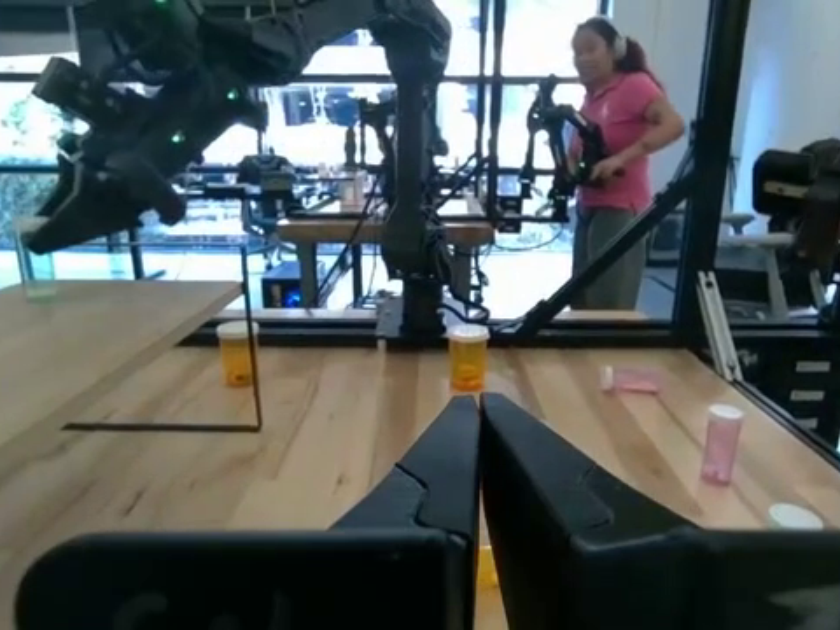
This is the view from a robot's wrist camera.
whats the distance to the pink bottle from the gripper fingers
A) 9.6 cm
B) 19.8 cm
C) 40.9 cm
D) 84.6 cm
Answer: C)
